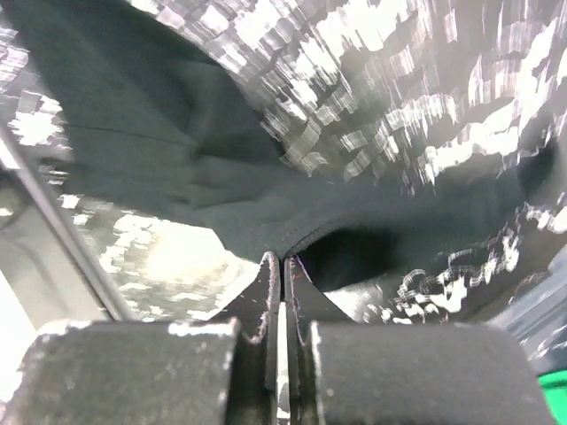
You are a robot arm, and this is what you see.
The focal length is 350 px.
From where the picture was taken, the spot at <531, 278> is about 388 millimetres away.
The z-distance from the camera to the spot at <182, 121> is 470 millimetres.
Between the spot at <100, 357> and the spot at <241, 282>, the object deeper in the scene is the spot at <241, 282>.
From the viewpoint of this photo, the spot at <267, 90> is 479 millimetres away.
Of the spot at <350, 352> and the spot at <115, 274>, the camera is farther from the spot at <115, 274>.
